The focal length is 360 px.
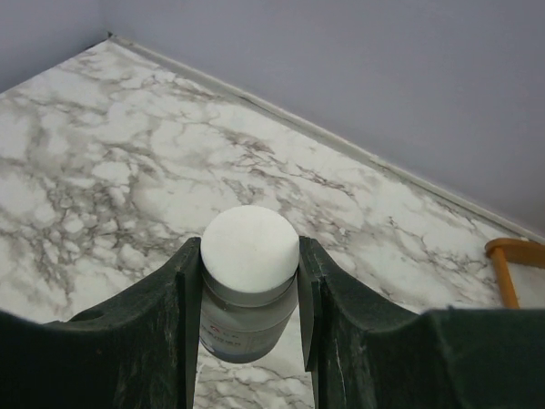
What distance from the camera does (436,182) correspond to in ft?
1.934

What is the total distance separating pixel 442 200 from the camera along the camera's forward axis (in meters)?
0.569

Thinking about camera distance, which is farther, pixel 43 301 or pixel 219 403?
pixel 43 301

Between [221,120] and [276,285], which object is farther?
[221,120]

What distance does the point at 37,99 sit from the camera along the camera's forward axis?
58.0 centimetres

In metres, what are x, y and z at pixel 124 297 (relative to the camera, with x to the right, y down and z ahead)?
(-0.036, 0.022, 0.086)

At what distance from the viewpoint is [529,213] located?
54.5 cm

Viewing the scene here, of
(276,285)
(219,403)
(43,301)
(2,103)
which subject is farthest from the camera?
(2,103)

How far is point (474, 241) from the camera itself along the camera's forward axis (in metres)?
0.527

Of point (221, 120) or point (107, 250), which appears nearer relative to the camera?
point (107, 250)

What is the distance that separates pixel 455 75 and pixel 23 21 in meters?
0.696

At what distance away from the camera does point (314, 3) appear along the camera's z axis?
1.634 feet

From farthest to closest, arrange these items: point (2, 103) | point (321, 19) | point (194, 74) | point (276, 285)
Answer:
1. point (194, 74)
2. point (2, 103)
3. point (321, 19)
4. point (276, 285)

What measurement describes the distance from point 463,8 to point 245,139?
0.343 m

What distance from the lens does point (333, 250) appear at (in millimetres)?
484

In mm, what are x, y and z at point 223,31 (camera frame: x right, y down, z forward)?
(-85, -298, 610)

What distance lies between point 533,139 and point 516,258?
0.163 metres

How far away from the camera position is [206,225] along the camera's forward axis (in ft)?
1.577

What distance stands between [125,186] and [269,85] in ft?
1.012

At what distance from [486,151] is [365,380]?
554 mm

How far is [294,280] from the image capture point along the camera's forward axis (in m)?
0.137

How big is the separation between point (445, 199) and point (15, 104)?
2.328ft

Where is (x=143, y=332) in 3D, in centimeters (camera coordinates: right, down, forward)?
(-2.4, 2.4, 6.5)
